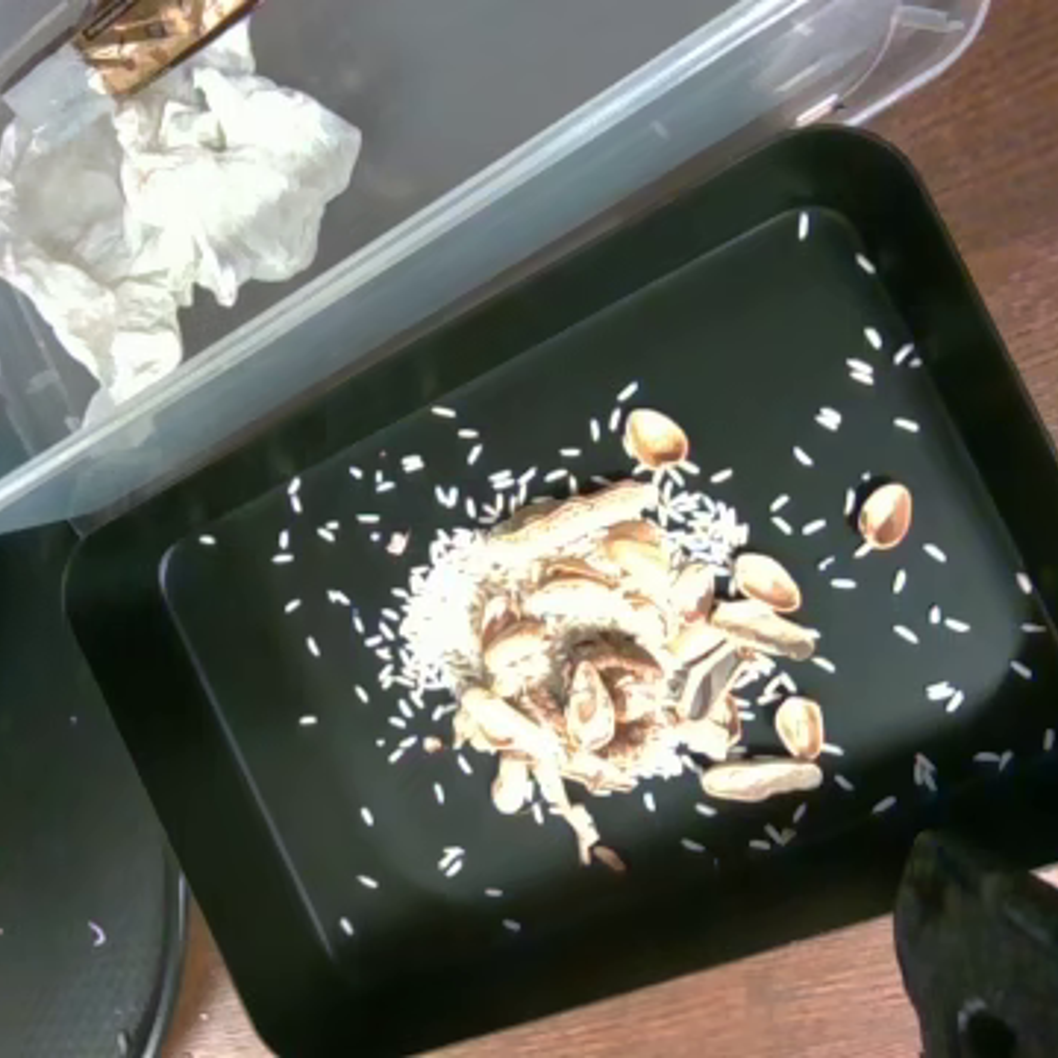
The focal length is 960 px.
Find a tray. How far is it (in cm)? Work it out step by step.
Position in the image: (786, 274)
Edge pixels: (189, 872), (1046, 444)
Apparent size = √((1046 − 189)² + (872 − 444)²) = 958 px
True size ≈ 27.8 cm
Depth = focal length × true size / apparent size = 960 × 27.8 / 958 = 27.9 cm
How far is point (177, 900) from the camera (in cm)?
34.5
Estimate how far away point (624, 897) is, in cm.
29.9
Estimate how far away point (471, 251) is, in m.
0.228
